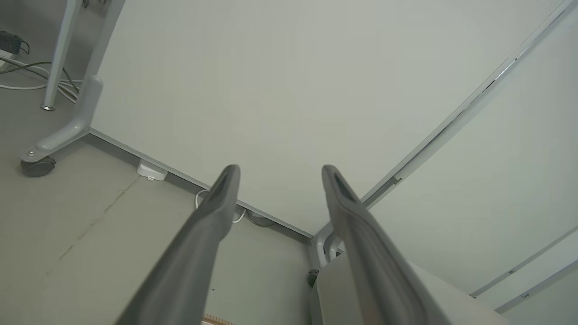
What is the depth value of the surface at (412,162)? Approx. 83.5 centimetres.
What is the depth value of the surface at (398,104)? Approx. 71.5 centimetres.
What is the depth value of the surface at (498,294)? Approx. 114.6 centimetres.
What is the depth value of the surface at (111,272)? Approx. 49.6 centimetres.
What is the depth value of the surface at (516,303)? Approx. 105.4 centimetres.
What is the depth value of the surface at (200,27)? Approx. 57.6 centimetres.
